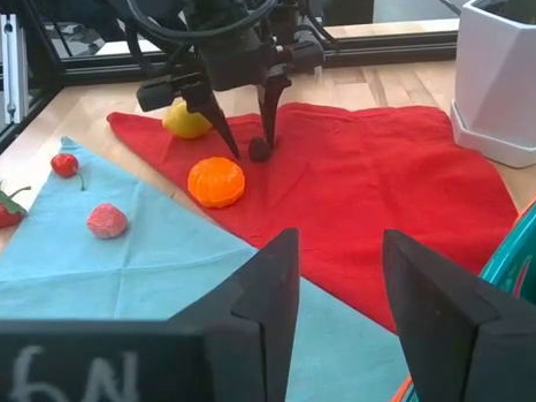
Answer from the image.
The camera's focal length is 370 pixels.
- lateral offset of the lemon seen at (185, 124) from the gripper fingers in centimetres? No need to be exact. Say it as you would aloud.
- Fifteen centimetres to the left
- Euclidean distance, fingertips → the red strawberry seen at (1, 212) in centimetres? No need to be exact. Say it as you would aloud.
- Thirty-seven centimetres
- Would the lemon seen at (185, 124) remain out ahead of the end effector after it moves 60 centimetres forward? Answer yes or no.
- No
